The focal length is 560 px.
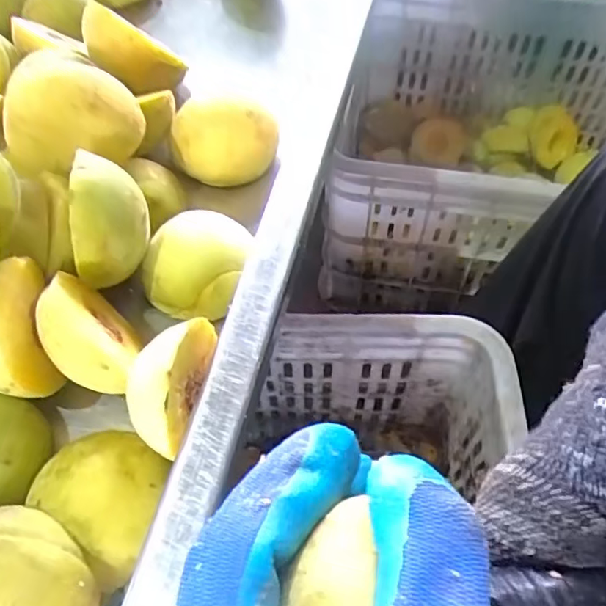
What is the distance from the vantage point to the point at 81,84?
11.03 inches

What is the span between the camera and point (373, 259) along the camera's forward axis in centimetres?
67.0

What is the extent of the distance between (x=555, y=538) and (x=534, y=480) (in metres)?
0.015

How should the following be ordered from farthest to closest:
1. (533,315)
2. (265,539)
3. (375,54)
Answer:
(375,54) → (533,315) → (265,539)

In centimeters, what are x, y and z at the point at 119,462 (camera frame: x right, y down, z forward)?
(-7.5, 6.5, 22.8)

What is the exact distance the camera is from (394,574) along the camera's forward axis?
11.0 centimetres

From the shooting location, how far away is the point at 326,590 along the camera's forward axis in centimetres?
11.9

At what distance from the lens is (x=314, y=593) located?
0.392 feet

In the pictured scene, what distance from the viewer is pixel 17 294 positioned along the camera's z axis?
24.7cm

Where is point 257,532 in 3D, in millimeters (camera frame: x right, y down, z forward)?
(-10, 50, 122)

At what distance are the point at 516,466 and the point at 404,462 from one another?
42 millimetres

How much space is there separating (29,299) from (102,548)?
112 mm

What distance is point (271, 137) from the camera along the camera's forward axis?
1.118ft

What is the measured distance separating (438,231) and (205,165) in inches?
13.64

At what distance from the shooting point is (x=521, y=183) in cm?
51.0

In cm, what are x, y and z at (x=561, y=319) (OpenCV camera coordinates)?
(19.7, 1.3, 42.6)

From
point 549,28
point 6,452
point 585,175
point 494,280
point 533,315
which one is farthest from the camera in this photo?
point 549,28

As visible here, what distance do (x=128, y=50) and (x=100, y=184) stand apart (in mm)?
133

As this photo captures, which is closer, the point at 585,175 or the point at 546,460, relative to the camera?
the point at 546,460

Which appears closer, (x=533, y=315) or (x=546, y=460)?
(x=546, y=460)

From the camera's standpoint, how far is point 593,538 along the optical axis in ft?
0.458

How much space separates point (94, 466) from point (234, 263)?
117mm

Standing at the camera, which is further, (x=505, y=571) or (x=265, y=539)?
(x=505, y=571)
